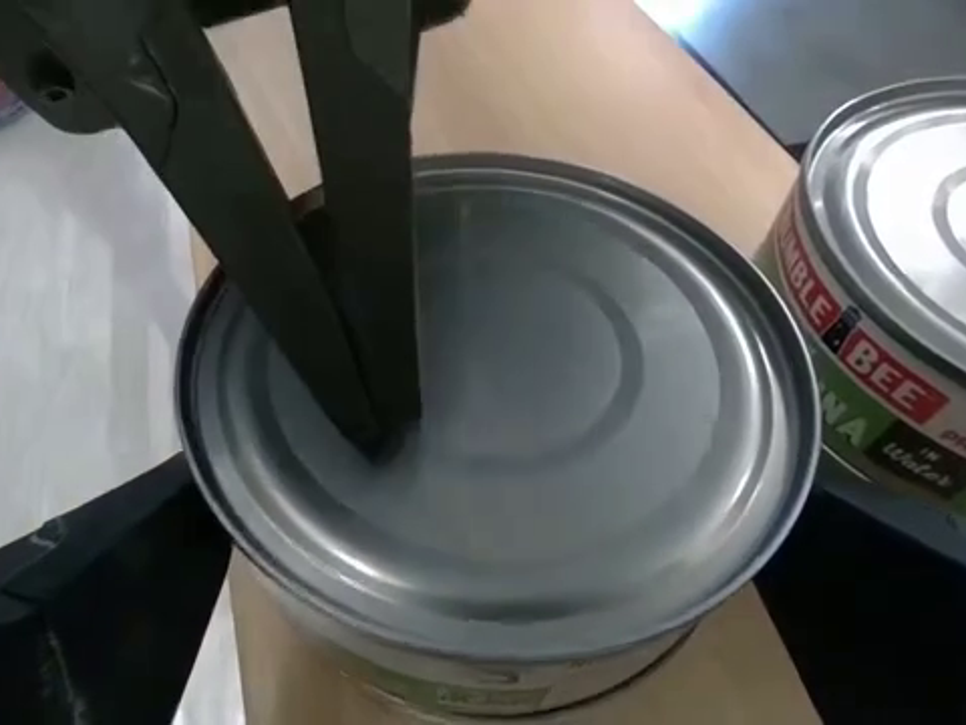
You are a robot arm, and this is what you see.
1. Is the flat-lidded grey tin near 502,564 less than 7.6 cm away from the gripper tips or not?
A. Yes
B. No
A
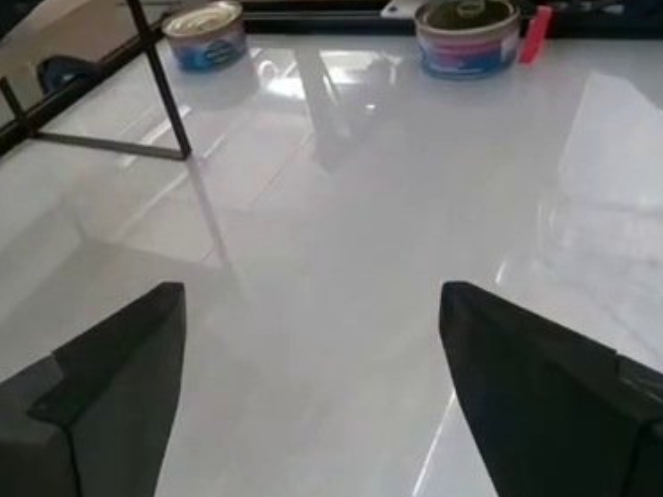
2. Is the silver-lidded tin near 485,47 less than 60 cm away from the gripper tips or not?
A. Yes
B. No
A
